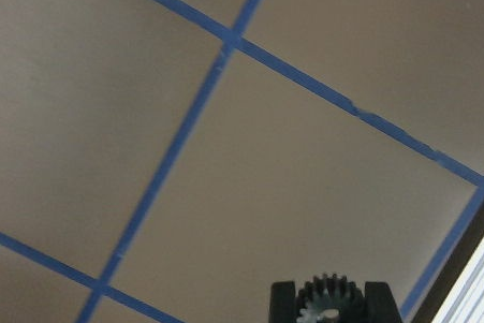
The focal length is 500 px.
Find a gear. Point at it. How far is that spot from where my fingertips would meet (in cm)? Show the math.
Where the fingertips would meet: at (329, 313), depth ≈ 16.0 cm
Gear: at (330, 303), depth ≈ 14.1 cm
Forward = object depth − fingertip depth = 14.1 − 16.0 = -1.9 cm
Right of the fingertips ≈ -0.1 cm
Down from the fingertips ≈ -1.0 cm
Distance = √(forward² + right² + down²) = √((-1.9)² + (-0.1)² + (-1.0)²) = 2.1 cm
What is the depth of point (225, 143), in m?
0.404
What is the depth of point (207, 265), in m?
0.423
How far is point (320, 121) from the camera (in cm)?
40.2
